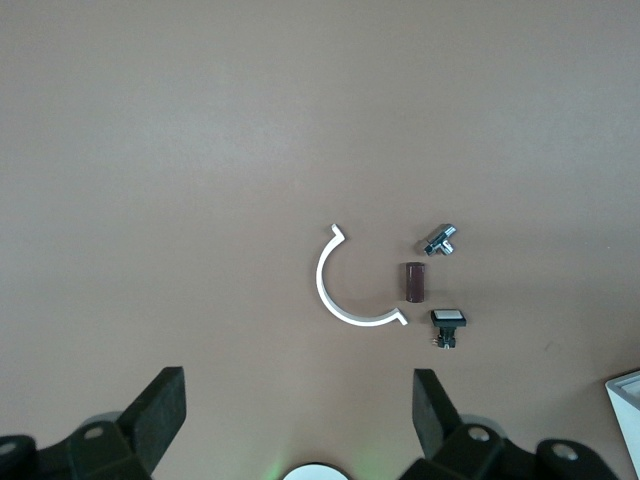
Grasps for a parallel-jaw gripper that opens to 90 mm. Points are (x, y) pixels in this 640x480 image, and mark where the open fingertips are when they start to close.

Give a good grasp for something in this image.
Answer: [[429, 229], [453, 255]]

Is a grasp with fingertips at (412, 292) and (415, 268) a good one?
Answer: No

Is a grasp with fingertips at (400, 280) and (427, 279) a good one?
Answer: Yes

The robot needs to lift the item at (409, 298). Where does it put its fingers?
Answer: [[399, 281], [428, 280]]

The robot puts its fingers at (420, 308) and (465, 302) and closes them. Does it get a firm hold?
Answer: No

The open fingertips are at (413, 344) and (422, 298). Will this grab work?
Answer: No

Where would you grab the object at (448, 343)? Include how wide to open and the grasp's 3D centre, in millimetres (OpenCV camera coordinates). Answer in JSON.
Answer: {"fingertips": [[421, 326], [472, 323]], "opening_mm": 83, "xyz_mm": [204, 134, 640]}

